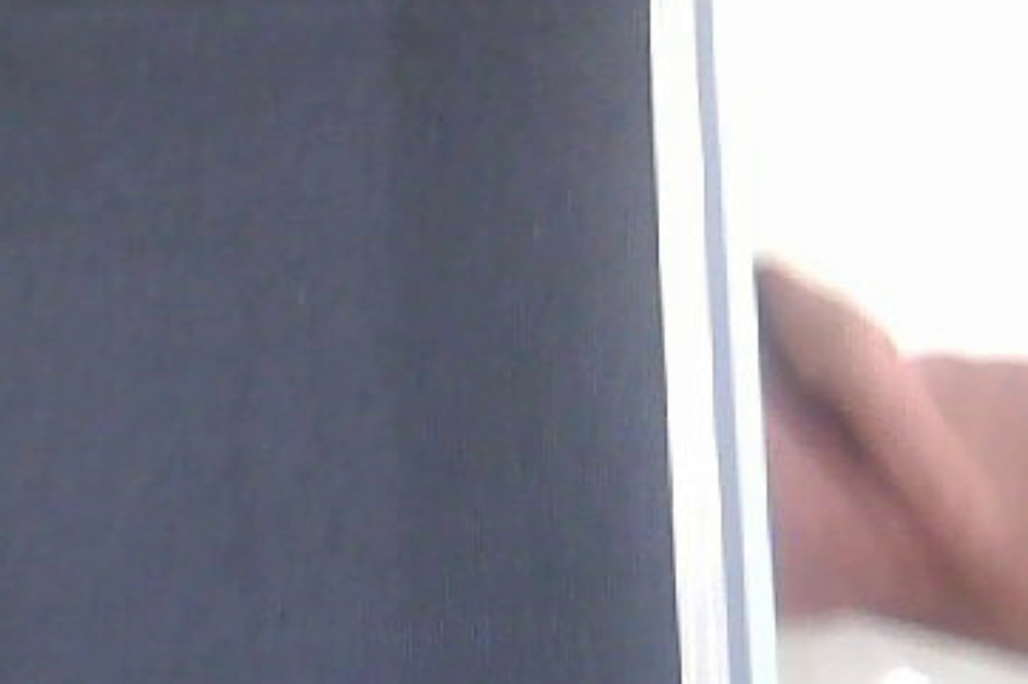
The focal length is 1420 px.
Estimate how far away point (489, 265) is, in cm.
46.0
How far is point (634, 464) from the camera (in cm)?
44.4
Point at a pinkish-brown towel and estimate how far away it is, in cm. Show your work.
Location: (992, 500)
Edge pixels: (973, 641), (1019, 358)
Size in the image = √((1019 − 973)² + (641 − 358)²) = 287 px
Actual size ≈ 8.8 cm
Depth = focal length × actual size ÷ size in the image = 1420 × 8.8 ÷ 287 = 43.5 cm
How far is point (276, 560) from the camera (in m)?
0.453
